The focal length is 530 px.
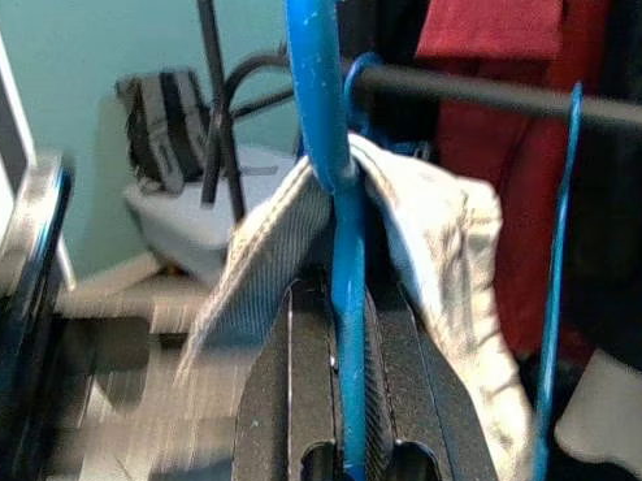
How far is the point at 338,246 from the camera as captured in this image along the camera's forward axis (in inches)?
3.47

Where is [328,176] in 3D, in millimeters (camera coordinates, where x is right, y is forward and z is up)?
(1, 81, 10)

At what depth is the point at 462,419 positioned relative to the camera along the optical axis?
0.071 metres

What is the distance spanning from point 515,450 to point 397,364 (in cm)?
8.7

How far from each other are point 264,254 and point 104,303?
66mm

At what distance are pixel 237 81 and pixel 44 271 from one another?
1.652ft

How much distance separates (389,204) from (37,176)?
10.4cm

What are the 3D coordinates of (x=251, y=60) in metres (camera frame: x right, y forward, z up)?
(-0.076, 0.555, 0.196)

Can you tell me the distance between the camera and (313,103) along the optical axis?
7.4 centimetres

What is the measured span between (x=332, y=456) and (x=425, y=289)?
1.36 inches

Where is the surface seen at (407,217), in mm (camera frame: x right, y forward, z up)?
(15, 91, 4)

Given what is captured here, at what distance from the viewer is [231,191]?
0.650 metres

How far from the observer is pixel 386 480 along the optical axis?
7.2cm

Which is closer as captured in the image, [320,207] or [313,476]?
[313,476]

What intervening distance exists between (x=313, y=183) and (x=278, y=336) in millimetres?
26

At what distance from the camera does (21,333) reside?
0.108 m

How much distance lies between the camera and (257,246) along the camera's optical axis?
0.326ft

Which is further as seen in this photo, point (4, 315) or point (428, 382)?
point (4, 315)

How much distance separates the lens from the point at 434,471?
0.221 feet

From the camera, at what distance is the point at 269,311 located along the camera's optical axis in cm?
10.7
